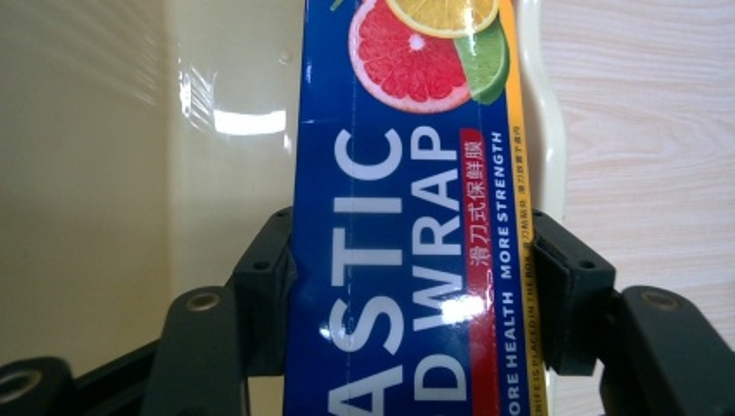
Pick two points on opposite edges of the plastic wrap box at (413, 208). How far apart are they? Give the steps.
Real size ≈ 5.4 cm
Endpoints: (293, 208), (531, 208)
Size in pixels = 531 − 293 = 238 px
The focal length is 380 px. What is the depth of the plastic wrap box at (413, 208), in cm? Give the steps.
Depth = focal length × real size ÷ size in pixels = 380 × 5.4 ÷ 238 = 8.6 cm
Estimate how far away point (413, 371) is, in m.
0.077
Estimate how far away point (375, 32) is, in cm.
9.3
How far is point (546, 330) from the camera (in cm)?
8.0
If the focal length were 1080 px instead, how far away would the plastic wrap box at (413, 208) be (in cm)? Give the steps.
Depth = focal length × real size ÷ size in pixels = 1080 × 5.4 ÷ 238 = 24.5 cm
